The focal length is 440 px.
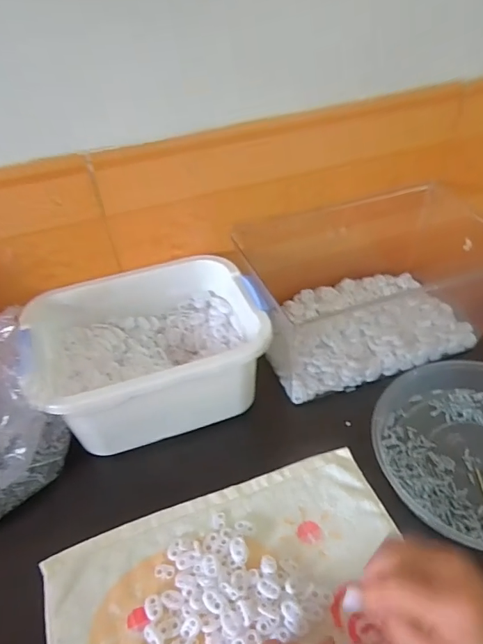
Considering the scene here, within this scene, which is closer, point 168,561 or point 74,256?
point 168,561

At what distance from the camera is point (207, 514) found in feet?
1.400

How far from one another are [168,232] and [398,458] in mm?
377

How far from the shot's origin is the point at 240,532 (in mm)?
404

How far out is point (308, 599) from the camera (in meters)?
0.351

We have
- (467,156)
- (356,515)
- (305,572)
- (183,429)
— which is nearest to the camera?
(305,572)

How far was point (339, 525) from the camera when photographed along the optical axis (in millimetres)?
408

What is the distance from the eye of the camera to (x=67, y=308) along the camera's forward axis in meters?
0.547

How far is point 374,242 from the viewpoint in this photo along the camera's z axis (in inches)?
26.90

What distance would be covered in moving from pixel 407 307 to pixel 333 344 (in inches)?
5.29

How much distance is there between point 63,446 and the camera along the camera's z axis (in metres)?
0.482

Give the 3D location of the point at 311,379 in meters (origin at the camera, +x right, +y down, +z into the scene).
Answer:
(0.088, 0.074, 0.545)

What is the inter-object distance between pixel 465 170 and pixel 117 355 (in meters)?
0.600

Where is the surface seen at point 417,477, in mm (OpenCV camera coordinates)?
(188, 165, 444)

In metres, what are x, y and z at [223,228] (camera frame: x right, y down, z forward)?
(-0.022, -0.112, 0.587)

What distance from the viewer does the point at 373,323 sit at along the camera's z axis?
0.614 m

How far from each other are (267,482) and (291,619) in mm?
142

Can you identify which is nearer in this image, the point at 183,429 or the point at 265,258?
the point at 183,429

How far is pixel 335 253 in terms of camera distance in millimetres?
665

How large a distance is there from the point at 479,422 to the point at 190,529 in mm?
354

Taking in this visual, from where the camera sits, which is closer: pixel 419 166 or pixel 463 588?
pixel 463 588

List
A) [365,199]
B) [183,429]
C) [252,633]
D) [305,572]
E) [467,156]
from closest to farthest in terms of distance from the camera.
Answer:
[252,633] < [305,572] < [183,429] < [365,199] < [467,156]

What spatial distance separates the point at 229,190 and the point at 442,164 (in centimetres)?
31.7
